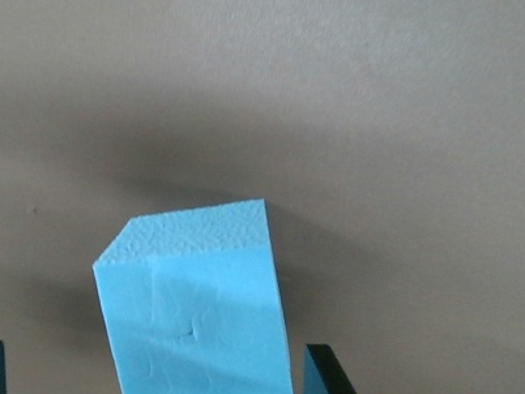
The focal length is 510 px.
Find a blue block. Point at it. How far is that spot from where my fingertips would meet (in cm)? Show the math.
Where the fingertips would meet: at (156, 353), depth ≈ 16.4 cm
Blue block: at (188, 292), depth ≈ 15.4 cm
Ahead = object depth - fingertip depth = 15.4 - 16.4 = -1.0 cm
Right of the fingertips ≈ 1.0 cm
Down from the fingertips ≈ -2.3 cm
Straight-line distance = √(ahead² + right² + down²) = √((-1.0)² + 1.0² + (-2.3)²) = 2.7 cm
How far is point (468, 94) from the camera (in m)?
0.20
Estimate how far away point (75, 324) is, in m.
0.24
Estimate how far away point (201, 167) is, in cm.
21.7
